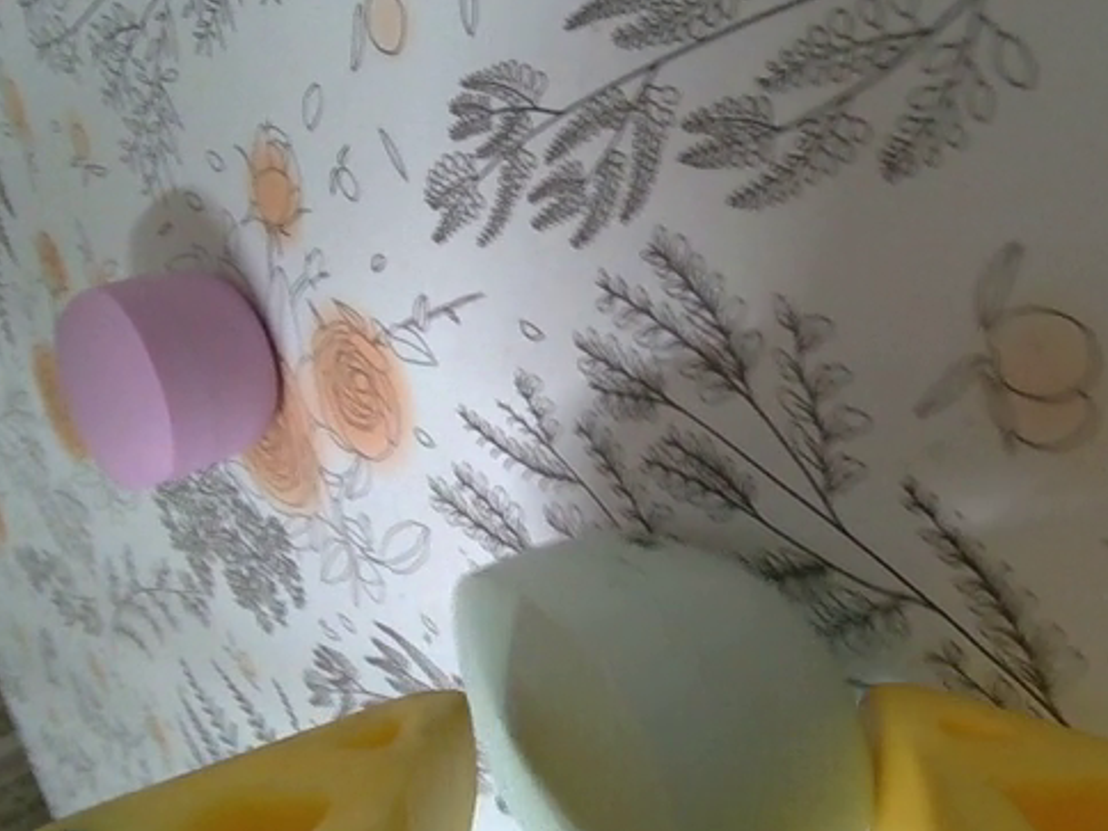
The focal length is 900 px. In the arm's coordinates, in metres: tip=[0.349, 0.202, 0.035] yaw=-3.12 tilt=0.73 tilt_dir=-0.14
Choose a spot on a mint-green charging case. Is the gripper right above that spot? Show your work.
Mint-green charging case: at (662, 745)
Going straight down, the gripper lands at: (668, 729)
Gap right in the picture ≈ 0.008 m
Gap up in the picture ≈ 0.010 m
Picture right, in the arm's axes = (cos(yaw), sin(yaw)) = (cos(-3.12), sin(-3.12)) = (-1.000, -0.022)
Picture up, in the arm's axes = (-sin(yaw), cos(yaw)) = (0.022, -1.000)
Move = gap right × picture right + gap up × picture up = 0.008 × (-1.000, -0.022) + 0.010 × (0.022, -1.000) = (-0.008, -0.010) m
New position = tip + move = (0.349, 0.202) + (-0.008, -0.010) = (0.341, 0.192) m
Distance to move = √((-0.008)² + (-0.010)²) = 0.013 m
Lined up (within 0.02 m)? 0.013 < 0.02, so yes
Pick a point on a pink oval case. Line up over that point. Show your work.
Pink oval case: at (165, 378)
Going straight down, the gripper lands at: (668, 729)
Gap right in the picture ≈ -0.116 m
Gap up in the picture ≈ 0.016 m
Picture right, in the arm's axes = (cos(yaw), sin(yaw)) = (cos(-3.12), sin(-3.12)) = (-1.000, -0.022)
Picture up, in the arm's axes = (-sin(yaw), cos(yaw)) = (0.022, -1.000)
Move = gap right × picture right + gap up × picture up = -0.116 × (-1.000, -0.022) + 0.016 × (0.022, -1.000) = (0.116, -0.013) m
New position = tip + move = (0.349, 0.202) + (0.116, -0.013) = (0.465, 0.189) m
Distance to move = √(0.116² + (-0.013)²) = 0.117 m
Already lined up (within 0.02 m)? 0.117 ≥ 0.02, so no
